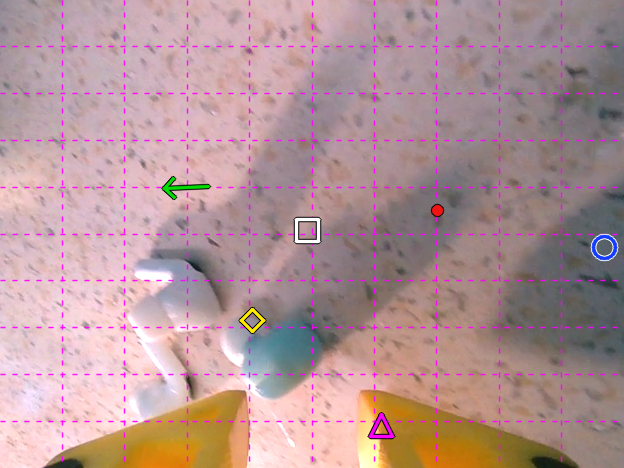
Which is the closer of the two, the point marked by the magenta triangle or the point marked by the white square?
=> the point marked by the magenta triangle
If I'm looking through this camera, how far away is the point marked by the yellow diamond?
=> 11.4 cm
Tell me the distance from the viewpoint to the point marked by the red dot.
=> 8.5 cm
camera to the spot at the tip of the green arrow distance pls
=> 12.2 cm
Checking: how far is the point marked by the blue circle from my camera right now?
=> 7.3 cm
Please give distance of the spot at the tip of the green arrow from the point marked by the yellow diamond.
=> 4.4 cm
